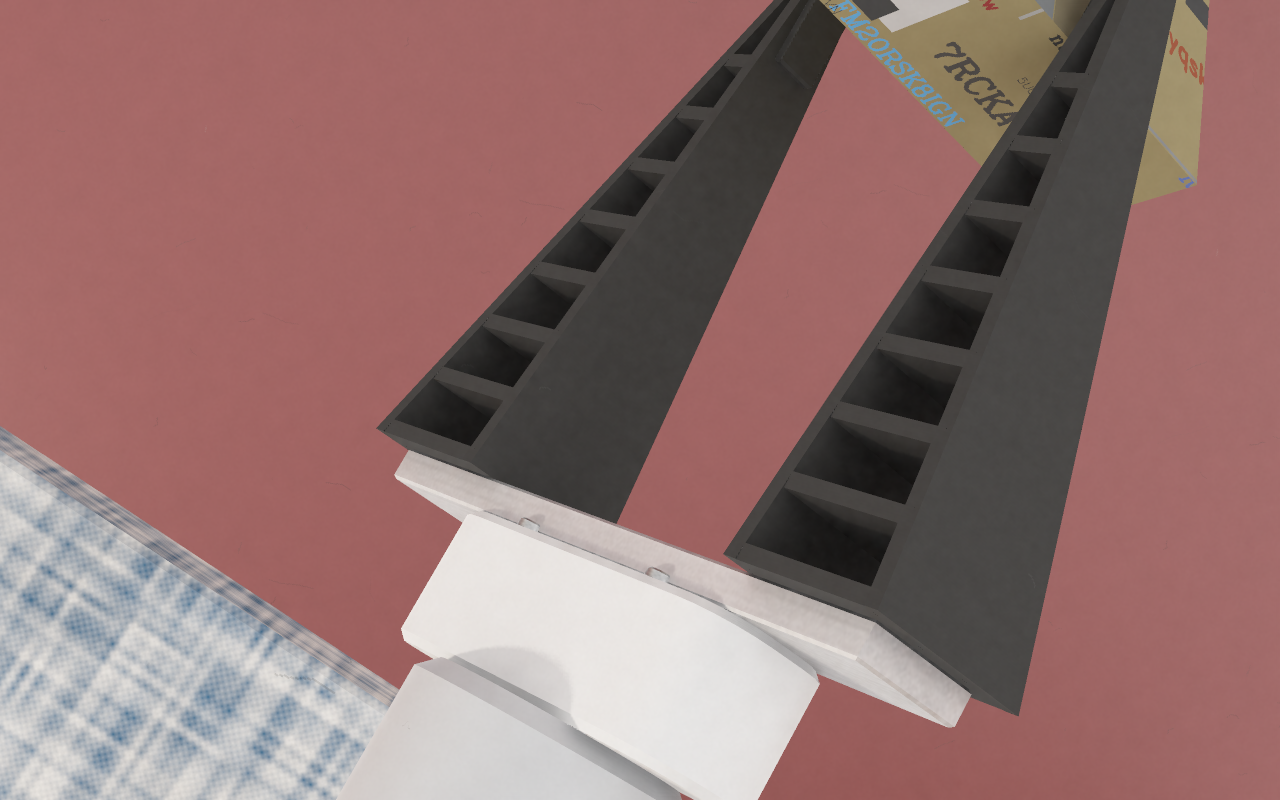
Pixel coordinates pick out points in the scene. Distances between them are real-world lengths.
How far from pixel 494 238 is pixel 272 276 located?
128mm

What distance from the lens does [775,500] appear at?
286mm

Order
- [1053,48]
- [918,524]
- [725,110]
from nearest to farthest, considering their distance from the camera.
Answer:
[918,524] < [1053,48] < [725,110]

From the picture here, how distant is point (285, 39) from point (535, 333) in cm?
86.2

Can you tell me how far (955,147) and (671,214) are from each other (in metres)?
0.842

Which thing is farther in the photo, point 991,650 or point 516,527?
point 516,527

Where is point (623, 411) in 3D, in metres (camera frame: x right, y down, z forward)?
(-0.003, 0.002, 0.355)

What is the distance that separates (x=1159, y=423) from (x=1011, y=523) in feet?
3.034

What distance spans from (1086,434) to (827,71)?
0.253 meters

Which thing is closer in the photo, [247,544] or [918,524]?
[918,524]

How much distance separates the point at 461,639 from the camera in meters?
0.319

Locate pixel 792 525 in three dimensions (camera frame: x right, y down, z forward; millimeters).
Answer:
(21, 18, 289)

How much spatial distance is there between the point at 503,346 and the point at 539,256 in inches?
0.68

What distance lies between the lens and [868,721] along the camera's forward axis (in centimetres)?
117.5

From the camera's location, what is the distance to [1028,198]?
30.6 centimetres

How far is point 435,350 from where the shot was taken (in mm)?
1173

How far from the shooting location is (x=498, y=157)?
1.171 meters

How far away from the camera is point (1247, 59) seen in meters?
1.170

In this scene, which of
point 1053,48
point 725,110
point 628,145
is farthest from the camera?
point 628,145

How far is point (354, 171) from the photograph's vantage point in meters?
1.171

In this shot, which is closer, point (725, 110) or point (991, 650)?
point (991, 650)

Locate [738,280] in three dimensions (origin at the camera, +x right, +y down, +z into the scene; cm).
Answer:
(5.6, -6.8, 117.2)

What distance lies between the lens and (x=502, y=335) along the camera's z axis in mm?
361
